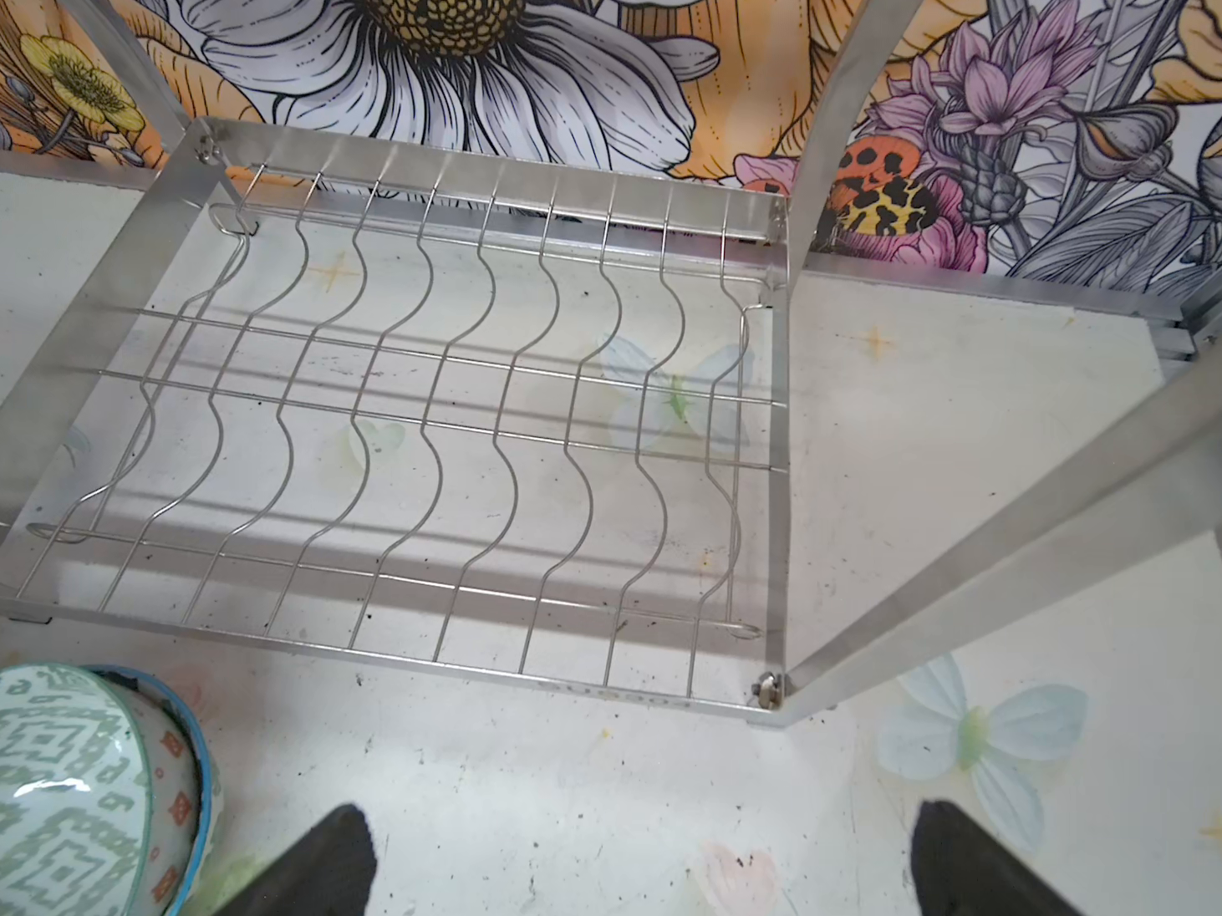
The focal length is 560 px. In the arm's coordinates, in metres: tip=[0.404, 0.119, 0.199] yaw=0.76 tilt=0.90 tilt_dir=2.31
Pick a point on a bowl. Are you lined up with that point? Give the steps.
Bowl: pixel (9, 806)
Going straight down, the gripper lands at: (625, 807)
Offset right in the image ≈ -0.257 m
Offset up in the image ≈ 0.003 m
Image right, in the arm's axes = (cos(yaw), sin(yaw)) = (cos(0.76), sin(0.76)) = (0.725, 0.689)
Image up, in the arm's axes = (-sin(yaw), cos(yaw)) = (-0.689, 0.725)
Move = offset right × image right + offset up × image up = -0.257 × (0.725, 0.689) + 0.003 × (-0.689, 0.725) = (-0.188, -0.175) m
New position = tip + move = (0.404, 0.119) + (-0.188, -0.175) = (0.216, -0.056) m
Distance to move = √((-0.188)² + (-0.175)²) = 0.257 m
Lined up (within 0.02 m)? 0.257 ≥ 0.02, so no
